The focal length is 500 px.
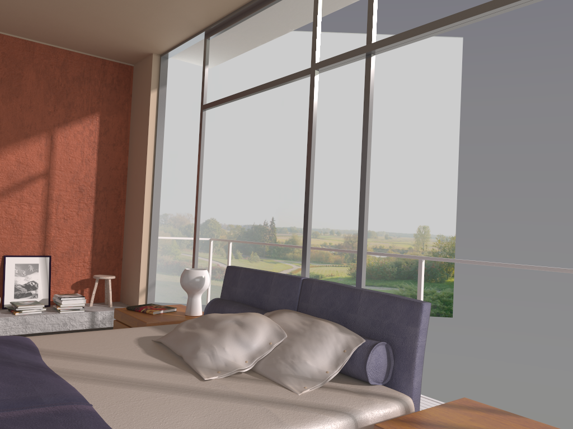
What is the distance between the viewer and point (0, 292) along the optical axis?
205 inches

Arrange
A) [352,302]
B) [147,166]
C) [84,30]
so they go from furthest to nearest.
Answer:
1. [147,166]
2. [84,30]
3. [352,302]

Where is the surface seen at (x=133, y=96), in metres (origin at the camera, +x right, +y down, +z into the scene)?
(-1.85, -1.43, 6.01)

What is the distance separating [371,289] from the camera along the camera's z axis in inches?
877

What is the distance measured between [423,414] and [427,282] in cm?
2130

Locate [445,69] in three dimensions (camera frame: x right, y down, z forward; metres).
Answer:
(7.20, -6.59, 22.51)

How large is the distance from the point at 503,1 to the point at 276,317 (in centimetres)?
193

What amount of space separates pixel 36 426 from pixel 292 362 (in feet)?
3.40

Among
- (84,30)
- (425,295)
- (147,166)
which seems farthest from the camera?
(425,295)

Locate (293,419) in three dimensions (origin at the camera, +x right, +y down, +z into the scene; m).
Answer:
(0.02, 0.72, 1.73)

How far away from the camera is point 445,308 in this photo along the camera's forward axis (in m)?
22.2

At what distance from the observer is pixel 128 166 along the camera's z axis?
237 inches

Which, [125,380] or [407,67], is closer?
[125,380]

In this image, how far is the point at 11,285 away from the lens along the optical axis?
5.20 m

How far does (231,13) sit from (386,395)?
362 cm

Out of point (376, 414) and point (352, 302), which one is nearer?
point (376, 414)

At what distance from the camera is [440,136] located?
22.4 m

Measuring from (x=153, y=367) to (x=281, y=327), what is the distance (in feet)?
2.05

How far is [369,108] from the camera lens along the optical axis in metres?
3.14

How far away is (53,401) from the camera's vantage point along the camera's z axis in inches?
68.3

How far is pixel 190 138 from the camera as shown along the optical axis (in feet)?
74.4

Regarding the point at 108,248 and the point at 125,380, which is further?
the point at 108,248

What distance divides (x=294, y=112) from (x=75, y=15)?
60.0 ft
